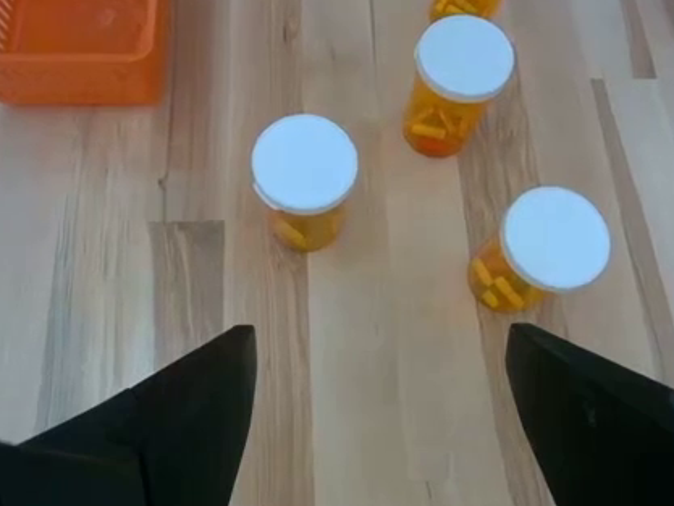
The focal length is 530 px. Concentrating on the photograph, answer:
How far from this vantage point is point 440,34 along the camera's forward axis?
24.6 centimetres

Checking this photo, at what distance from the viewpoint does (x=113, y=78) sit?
264 mm

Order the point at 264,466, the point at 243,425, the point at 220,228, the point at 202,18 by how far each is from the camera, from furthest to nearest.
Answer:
the point at 202,18 > the point at 220,228 > the point at 264,466 > the point at 243,425

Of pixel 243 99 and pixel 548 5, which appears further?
pixel 548 5

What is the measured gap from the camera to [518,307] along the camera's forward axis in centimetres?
26.4

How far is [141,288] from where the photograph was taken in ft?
0.88

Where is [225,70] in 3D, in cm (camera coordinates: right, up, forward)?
(-6.6, 10.8, 31.1)

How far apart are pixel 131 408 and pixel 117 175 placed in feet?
0.80

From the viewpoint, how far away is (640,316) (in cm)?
27.6

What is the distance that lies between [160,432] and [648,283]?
11.40 inches

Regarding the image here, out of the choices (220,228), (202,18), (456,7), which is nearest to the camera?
(220,228)

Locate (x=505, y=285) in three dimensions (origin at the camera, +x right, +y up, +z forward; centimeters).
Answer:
(8.1, -1.6, 25.1)

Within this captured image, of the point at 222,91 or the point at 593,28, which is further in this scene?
the point at 593,28

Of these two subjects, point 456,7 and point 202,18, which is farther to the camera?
point 202,18

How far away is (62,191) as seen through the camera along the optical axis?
283 millimetres

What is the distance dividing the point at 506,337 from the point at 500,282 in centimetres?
3.5

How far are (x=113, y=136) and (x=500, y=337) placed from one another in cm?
23.7

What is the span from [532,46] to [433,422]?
23.7 centimetres

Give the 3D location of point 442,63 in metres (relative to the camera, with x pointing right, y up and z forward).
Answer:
(0.048, 0.087, 0.241)

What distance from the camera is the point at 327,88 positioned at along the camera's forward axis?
1.020ft

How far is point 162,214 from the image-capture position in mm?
281

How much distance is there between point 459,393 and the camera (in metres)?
0.26

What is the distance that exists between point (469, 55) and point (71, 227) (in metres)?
0.22
